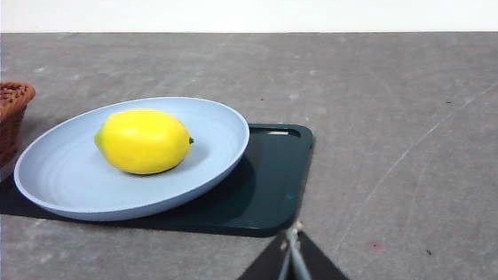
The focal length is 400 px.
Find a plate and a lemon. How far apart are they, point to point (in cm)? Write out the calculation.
Plate: pixel (62, 172), depth: about 35.9 cm
Lemon: pixel (143, 141), depth: about 33.1 cm
Offset across the image: about 8.6 cm
Depth offset = 35.9 - 33.1 = 2.8 cm
Distance = sqrt(offset across the image^2 + depth offset^2) = sqrt(8.6^2 + 2.8^2) = 9.0 cm
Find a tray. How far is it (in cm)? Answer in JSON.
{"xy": [255, 204], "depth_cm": 32.8}
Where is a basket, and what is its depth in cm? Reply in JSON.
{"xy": [16, 93], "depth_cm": 38.8}
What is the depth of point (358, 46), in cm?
65.2
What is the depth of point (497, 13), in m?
0.67
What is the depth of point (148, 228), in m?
0.32
